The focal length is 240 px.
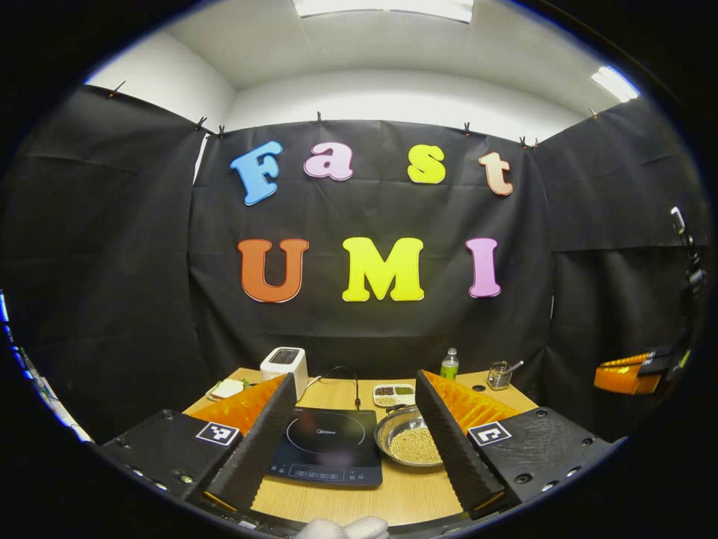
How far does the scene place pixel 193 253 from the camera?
0.903 m

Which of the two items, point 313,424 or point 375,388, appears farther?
point 375,388

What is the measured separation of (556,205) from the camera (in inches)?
33.13

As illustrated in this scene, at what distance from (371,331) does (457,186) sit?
0.801 meters

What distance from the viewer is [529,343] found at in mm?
875

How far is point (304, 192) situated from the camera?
0.931 m

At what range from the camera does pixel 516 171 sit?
3.105 ft

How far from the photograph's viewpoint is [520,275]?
91.6cm

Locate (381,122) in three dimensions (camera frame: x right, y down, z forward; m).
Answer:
(0.103, -0.812, 0.955)

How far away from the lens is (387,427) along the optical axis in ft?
1.435

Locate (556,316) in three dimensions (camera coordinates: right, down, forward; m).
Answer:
(0.925, 0.240, 0.816)

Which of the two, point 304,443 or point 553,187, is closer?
point 304,443

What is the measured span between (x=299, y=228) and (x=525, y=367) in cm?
127.5

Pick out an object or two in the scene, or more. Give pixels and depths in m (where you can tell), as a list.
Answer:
- black induction cooktop [327, 447]: 0.391 m
- green bottle [449, 364]: 0.671 m
- dark handle stub [395, 408]
- spoon [516, 365]: 0.647 m
- wooden table [409, 498]
- steel pot [409, 443]: 0.377 m

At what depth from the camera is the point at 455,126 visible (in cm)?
97.0

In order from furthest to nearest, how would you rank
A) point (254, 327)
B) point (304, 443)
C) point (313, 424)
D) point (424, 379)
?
1. point (254, 327)
2. point (313, 424)
3. point (304, 443)
4. point (424, 379)

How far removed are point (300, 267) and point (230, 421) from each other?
2.846ft

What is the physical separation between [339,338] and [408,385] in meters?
0.338
